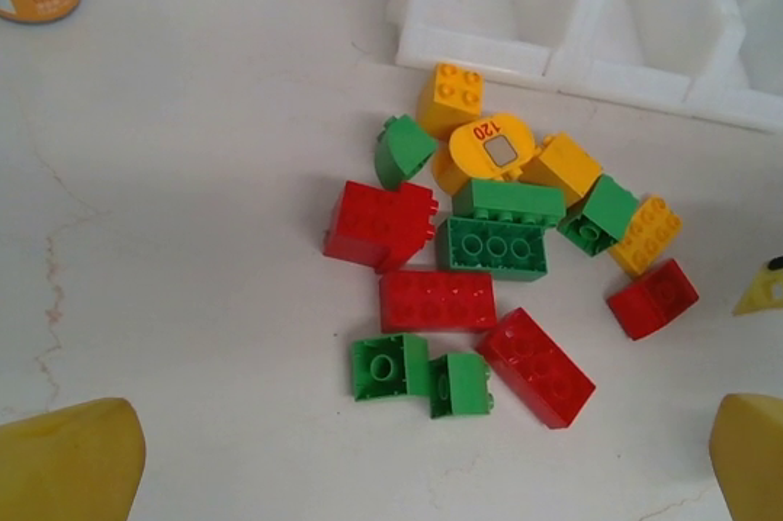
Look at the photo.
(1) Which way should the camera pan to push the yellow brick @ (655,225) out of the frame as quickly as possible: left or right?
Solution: Left.
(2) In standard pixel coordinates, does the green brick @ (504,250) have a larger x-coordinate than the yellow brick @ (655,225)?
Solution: No.
